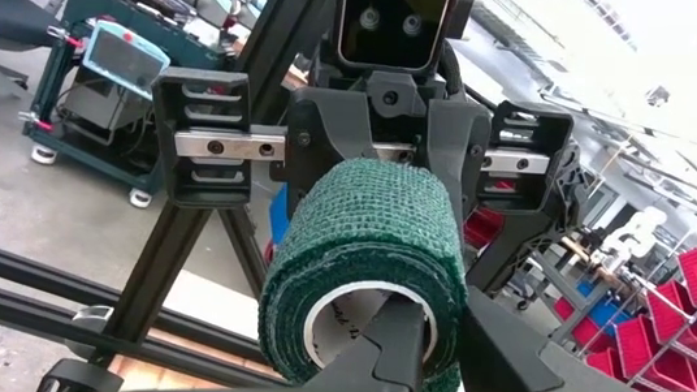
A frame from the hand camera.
From the fingertips, the distance to the green wrap at (366, 240) comes to 3.6 centimetres.
From the fingertips, the distance to the white core at (340, 317) comes to 3.0 centimetres.
